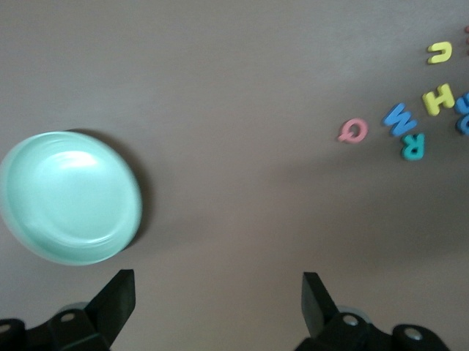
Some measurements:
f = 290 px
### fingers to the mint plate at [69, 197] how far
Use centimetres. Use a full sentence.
The separation between the fingertips and the mint plate at [69, 197] measures 35.3 centimetres.

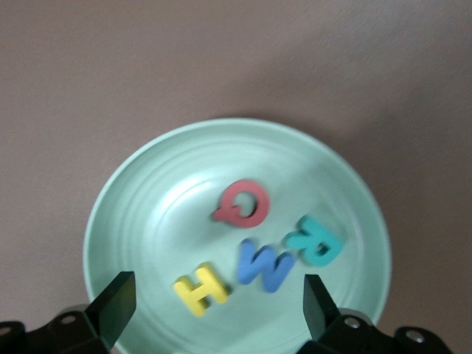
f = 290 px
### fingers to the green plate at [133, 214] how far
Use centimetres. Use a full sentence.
The separation between the fingertips and the green plate measures 8.3 centimetres.

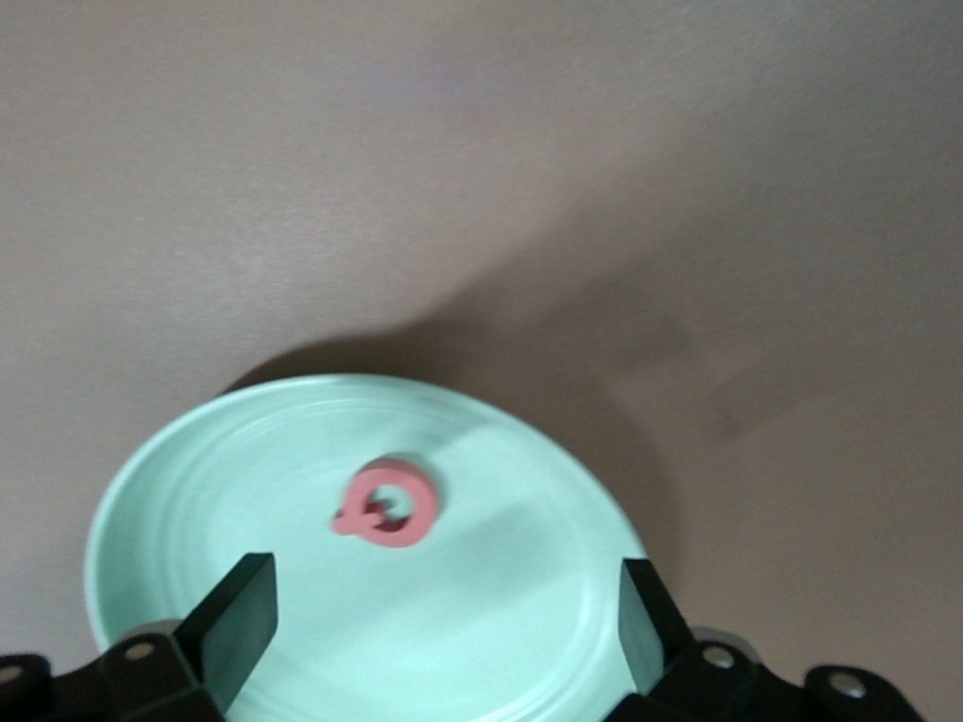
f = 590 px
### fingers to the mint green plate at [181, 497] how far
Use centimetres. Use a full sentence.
The separation between the fingertips and the mint green plate at [181, 497] measures 11.0 centimetres.

